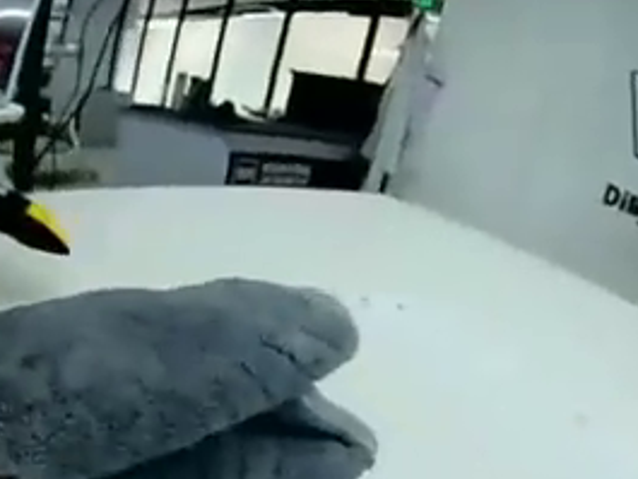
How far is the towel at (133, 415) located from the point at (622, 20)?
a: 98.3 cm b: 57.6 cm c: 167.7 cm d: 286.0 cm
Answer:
d
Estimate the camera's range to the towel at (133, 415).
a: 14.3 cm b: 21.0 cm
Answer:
a
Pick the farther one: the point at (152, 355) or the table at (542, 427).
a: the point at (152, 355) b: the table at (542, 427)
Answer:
b
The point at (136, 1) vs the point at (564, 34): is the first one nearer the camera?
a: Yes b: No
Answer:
b
